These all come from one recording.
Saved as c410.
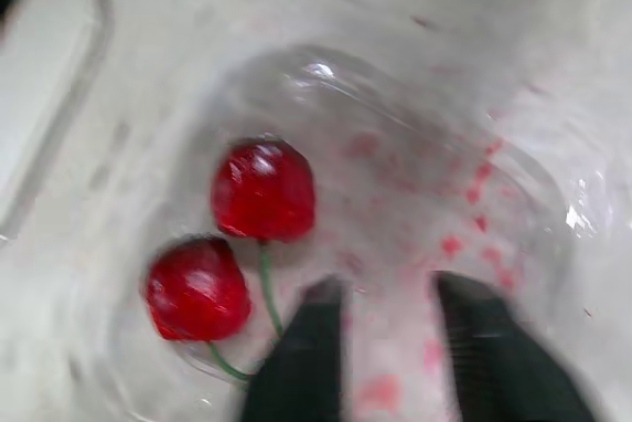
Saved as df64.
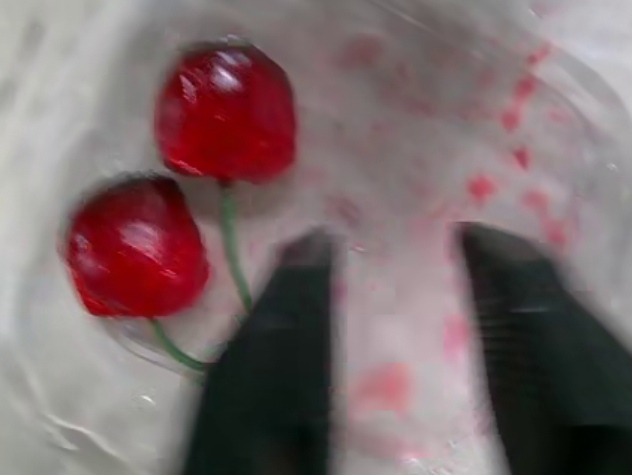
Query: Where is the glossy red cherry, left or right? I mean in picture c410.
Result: left
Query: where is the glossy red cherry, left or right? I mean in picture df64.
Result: left
